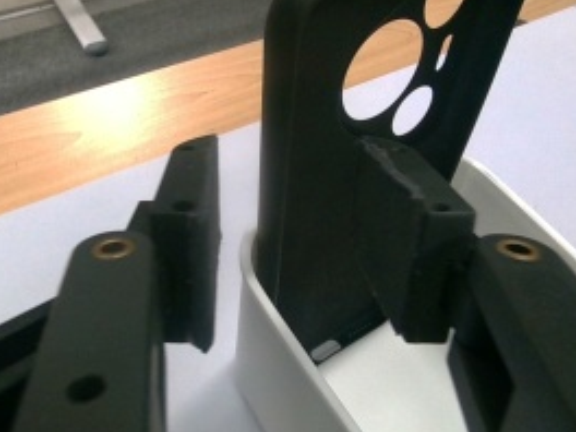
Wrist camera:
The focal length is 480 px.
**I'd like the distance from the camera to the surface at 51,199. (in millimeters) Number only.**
245

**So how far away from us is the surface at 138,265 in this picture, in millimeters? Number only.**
74

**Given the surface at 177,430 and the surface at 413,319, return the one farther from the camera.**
surface at 177,430

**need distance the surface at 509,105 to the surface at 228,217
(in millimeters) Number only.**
232

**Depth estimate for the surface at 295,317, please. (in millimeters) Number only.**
177

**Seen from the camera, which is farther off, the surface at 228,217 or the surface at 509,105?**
surface at 509,105

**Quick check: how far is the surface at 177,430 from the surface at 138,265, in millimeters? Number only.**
139

